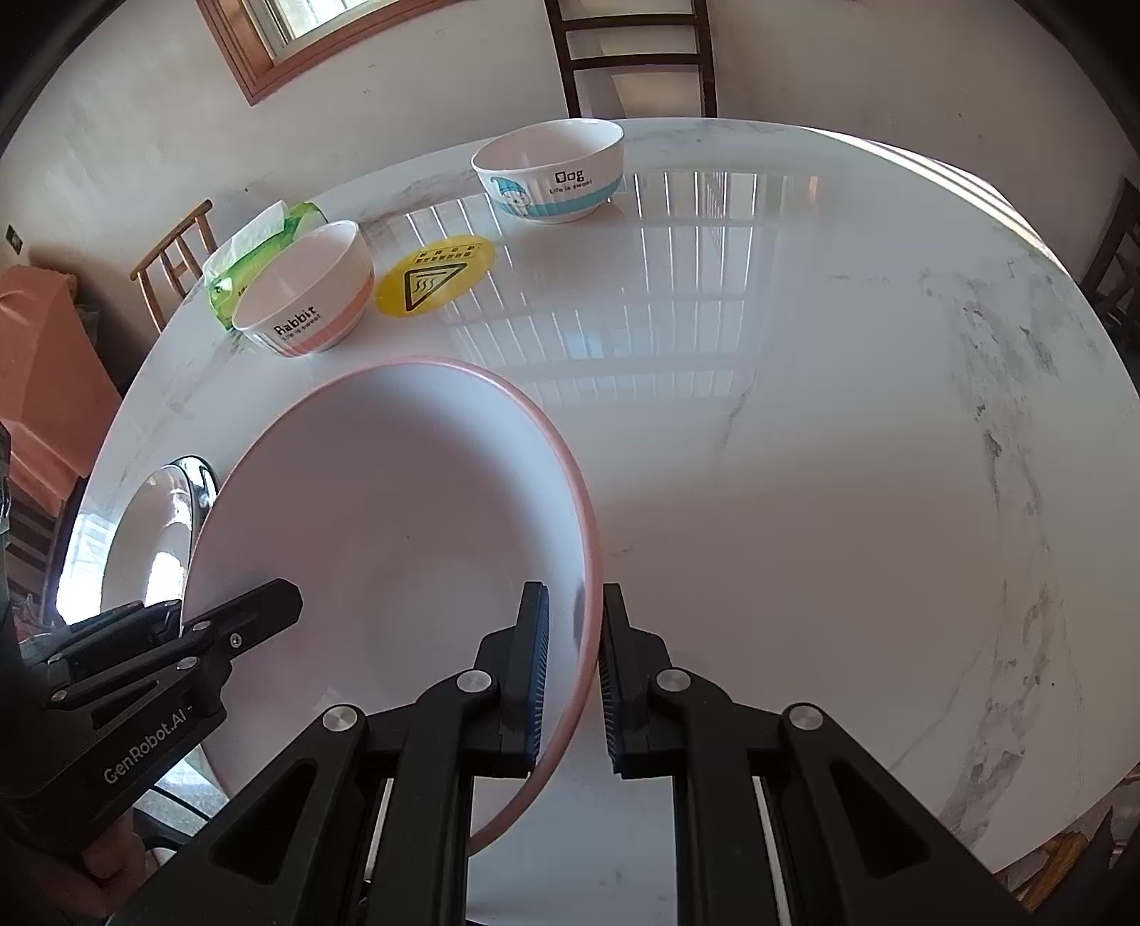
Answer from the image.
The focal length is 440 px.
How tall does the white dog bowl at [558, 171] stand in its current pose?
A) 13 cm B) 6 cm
B
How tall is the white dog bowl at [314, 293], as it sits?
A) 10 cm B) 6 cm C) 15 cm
B
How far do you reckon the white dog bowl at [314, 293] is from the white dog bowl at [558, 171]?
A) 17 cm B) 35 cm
A
